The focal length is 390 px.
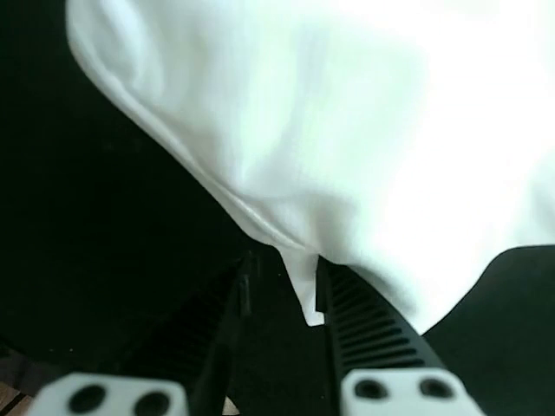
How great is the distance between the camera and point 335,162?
110 mm

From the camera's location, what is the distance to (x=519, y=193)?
11.6cm

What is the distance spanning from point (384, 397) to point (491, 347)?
4.18 inches

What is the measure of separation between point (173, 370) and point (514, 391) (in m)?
0.16

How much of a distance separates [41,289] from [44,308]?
0.038ft

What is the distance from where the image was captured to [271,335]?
166 mm

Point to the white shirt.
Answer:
(347, 113)

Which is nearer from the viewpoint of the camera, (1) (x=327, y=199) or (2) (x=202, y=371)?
(2) (x=202, y=371)

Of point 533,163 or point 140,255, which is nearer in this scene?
point 533,163

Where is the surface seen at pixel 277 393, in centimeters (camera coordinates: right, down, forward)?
(0.2, 9.2, 19.0)

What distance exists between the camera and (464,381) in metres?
0.17

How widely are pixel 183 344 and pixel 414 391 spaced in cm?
5.0

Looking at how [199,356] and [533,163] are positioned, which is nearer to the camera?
[199,356]

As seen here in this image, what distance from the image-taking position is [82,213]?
0.447 ft

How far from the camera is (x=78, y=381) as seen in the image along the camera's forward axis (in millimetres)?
75

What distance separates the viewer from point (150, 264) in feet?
0.48

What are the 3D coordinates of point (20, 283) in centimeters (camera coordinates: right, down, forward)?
(-10.3, 3.4, 16.1)

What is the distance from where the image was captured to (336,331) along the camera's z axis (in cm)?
9.4
